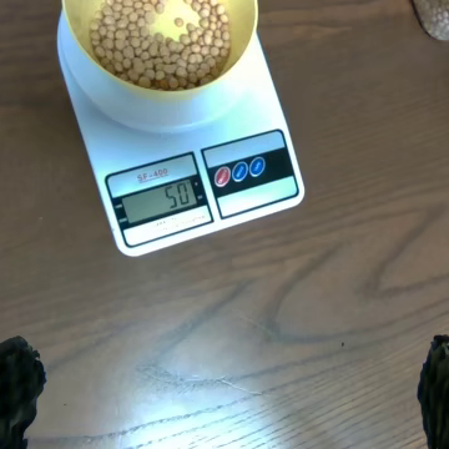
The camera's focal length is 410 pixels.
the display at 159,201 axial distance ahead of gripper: 0.207 meters.
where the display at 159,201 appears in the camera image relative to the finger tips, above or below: Above.
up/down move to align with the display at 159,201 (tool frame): 0.044 meters down.
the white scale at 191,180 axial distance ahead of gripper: 0.219 meters.
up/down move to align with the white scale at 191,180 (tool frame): 0.032 meters down.
